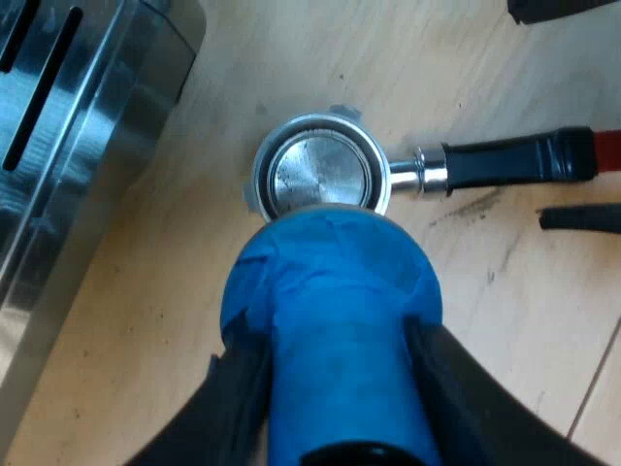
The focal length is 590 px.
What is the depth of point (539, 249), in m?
0.305
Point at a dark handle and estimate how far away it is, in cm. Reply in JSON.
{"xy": [559, 155], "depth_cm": 27.3}
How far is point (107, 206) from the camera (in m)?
0.244
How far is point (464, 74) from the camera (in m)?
0.299
